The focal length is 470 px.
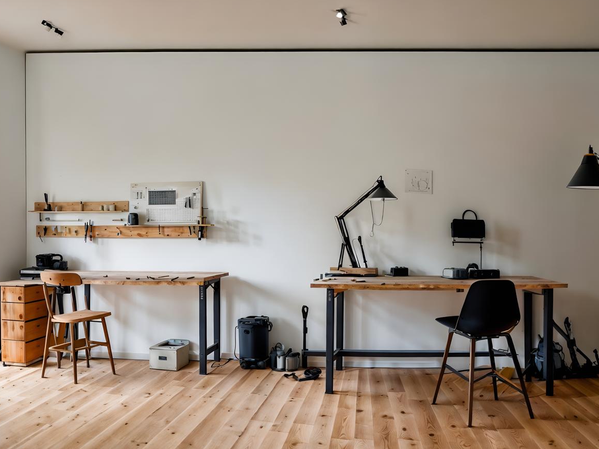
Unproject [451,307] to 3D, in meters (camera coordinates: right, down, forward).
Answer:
(1.42, 0.78, 4.47)

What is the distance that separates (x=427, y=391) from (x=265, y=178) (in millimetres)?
2358

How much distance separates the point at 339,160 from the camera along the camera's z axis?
455 cm

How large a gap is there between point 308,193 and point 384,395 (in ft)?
6.35

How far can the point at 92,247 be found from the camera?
15.4 feet

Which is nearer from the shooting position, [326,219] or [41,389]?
[41,389]

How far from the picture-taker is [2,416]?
9.84 feet

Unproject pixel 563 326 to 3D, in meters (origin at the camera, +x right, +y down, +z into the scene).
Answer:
(2.45, 0.95, 4.48)

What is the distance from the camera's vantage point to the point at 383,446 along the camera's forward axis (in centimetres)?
269

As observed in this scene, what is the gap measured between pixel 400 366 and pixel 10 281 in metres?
3.71

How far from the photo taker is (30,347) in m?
4.22

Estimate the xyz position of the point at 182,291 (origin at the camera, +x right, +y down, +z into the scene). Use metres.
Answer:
(-1.15, 0.66, 4.58)

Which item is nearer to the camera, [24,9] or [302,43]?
[24,9]

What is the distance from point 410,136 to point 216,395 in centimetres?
289

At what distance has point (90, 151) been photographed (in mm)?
4701

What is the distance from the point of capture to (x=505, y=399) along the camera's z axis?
11.7ft

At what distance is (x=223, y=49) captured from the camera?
4.64 meters

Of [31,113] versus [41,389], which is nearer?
[41,389]

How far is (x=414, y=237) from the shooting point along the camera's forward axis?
177 inches

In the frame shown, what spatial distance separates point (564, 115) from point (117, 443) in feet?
15.1

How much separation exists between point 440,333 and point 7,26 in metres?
4.78
